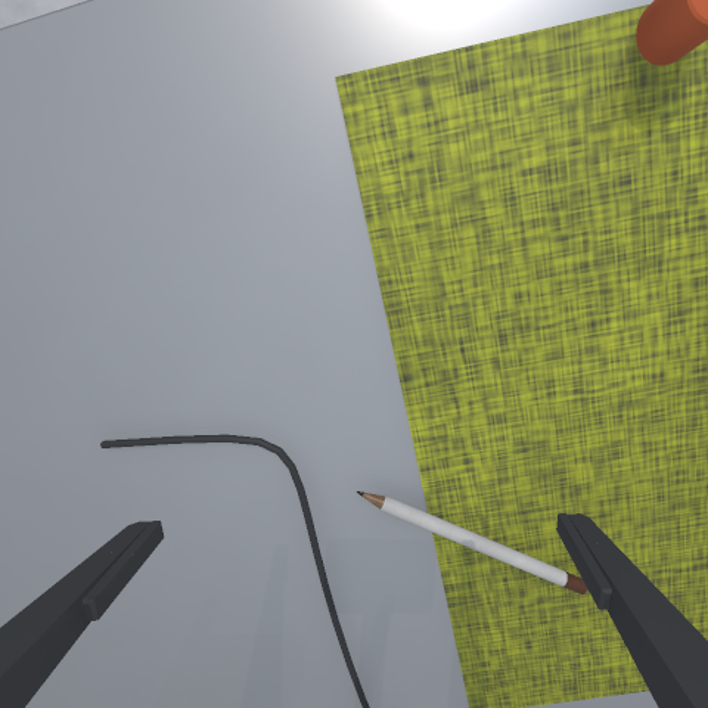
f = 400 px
what correction lines the end effector up with the cylinder? horizontal and vertical
I need it in cm. Tell me briefly.
Answer: Go 10.6 cm right and 13.2 cm up.
Q: fingertip offset to the pen in gripper frame (cm)? Tell me briefly.
Answer: It's 4.8 cm right, 9.1 cm down and 9.8 cm forward.
How far away from the fingertips is point x=592, y=134 (cm)? Tell me briefly.
Answer: About 17.5 cm straight-line.
Question for the scene: gripper goes 20 cm ahead in its facing direction — is the cylinder still beyond it? Answer yes or no.
Answer: No
